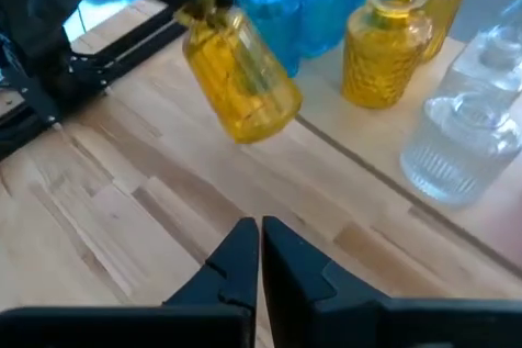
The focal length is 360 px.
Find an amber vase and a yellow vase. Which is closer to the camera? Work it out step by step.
Amber vase: at (440, 7), depth: about 32.3 cm
Yellow vase: at (250, 89), depth: about 26.0 cm
Comparison: 26.0 < 32.3
Closer to the camera: yellow vase
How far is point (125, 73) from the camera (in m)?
0.665
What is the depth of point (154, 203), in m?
0.498
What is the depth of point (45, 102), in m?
0.609
